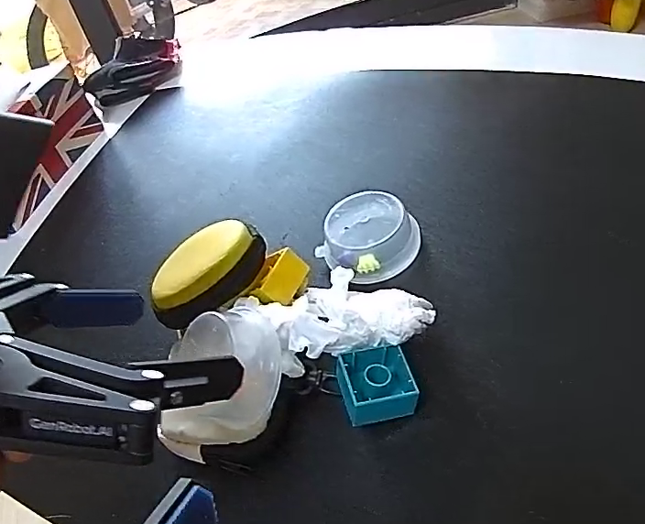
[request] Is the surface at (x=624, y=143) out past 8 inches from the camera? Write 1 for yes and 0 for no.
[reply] 1
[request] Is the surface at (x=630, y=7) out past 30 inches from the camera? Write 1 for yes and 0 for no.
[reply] 1
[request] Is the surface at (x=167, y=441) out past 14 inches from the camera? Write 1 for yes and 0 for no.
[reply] 0
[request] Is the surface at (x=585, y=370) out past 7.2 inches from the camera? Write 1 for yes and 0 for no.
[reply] 1
